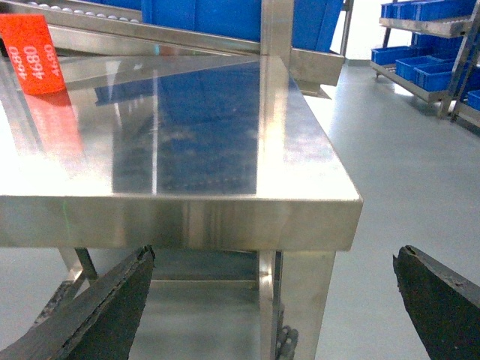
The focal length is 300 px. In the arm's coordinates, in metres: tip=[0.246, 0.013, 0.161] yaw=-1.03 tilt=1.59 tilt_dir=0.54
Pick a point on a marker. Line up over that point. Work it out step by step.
Marker: at (32, 53)
Where the gripper would land: (267, 312)
Offset right in the image ≈ -0.256 m
Offset up in the image ≈ 0.294 m
Image right, in the arm's axes = (cos(yaw), sin(yaw)) = (cos(-1.03), sin(-1.03)) = (0.515, -0.857)
Image up, in the arm's axes = (-sin(yaw), cos(yaw)) = (0.857, 0.515)
Move = offset right × image right + offset up × image up = -0.256 × (0.515, -0.857) + 0.294 × (0.857, 0.515) = (0.120, 0.371) m
Goal = tip + move = (0.246, 0.013) + (0.120, 0.371) = (0.366, 0.384) m
Distance to move = √(0.120² + 0.371²) = 0.390 m
Lined up before moving (within 0.02 m)? 0.390 ≥ 0.02, so no
